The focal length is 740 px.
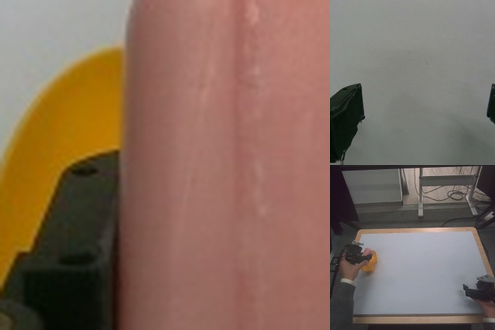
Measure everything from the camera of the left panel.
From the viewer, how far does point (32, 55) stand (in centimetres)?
22.7

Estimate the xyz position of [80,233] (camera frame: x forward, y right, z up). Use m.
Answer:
(0.088, -0.010, -0.008)

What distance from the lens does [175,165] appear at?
0.084 metres

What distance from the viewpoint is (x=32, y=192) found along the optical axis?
15.3 cm

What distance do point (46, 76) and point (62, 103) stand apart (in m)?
0.069

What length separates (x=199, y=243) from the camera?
0.080 metres

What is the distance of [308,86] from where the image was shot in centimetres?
8.4

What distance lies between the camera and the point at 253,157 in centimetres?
8.1

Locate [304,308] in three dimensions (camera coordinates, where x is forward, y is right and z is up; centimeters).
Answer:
(7.6, 1.5, -1.5)

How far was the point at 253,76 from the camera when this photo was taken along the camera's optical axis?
0.084 m

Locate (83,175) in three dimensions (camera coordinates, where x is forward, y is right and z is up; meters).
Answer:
(0.107, -0.012, -0.002)

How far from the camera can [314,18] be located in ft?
0.284

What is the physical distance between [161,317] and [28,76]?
0.155 metres

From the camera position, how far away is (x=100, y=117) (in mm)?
164
